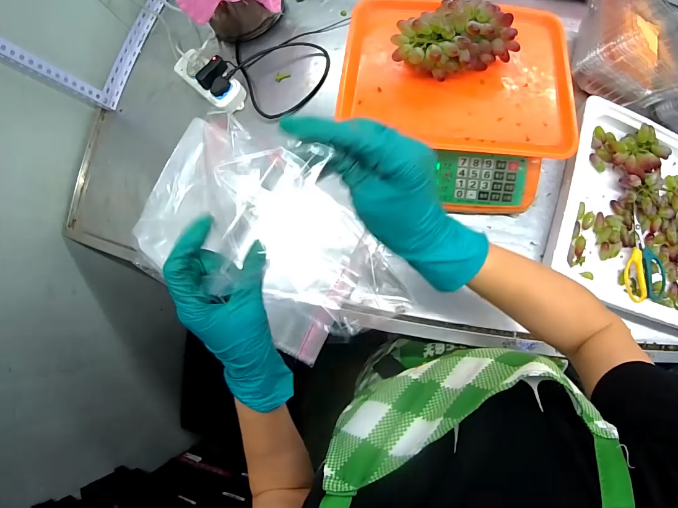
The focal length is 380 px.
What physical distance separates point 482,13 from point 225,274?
0.39 meters

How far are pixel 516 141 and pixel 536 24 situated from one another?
195mm

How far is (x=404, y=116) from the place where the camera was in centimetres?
43.2

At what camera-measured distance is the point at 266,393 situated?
29.3 cm

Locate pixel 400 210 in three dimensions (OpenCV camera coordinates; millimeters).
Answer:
(37, -26, 227)

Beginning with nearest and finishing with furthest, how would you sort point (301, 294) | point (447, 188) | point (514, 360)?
point (514, 360) < point (447, 188) < point (301, 294)

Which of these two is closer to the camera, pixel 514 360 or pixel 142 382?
pixel 514 360

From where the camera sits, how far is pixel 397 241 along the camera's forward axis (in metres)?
0.24

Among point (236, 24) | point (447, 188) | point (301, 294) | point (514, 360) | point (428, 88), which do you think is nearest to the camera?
point (514, 360)

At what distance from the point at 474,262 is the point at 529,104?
279 millimetres

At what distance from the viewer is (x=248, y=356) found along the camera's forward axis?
10.68 inches

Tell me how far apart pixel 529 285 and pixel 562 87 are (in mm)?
301

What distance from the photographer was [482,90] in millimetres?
416

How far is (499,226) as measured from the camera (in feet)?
1.66

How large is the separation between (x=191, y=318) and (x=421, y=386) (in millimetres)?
168

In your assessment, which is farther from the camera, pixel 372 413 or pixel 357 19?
pixel 357 19

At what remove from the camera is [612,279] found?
0.44 m

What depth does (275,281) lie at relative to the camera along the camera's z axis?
0.54 meters

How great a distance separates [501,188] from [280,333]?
0.37 metres

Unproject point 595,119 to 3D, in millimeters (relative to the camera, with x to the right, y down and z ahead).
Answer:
(378, -197, 446)

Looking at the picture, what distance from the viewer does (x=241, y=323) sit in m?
0.27

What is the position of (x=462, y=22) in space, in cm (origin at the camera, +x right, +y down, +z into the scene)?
(13.3, -26.2, 35.6)

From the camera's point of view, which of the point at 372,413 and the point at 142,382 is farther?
the point at 142,382
